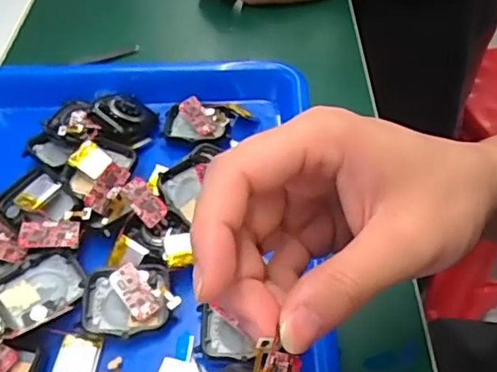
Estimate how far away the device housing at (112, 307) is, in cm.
29.5
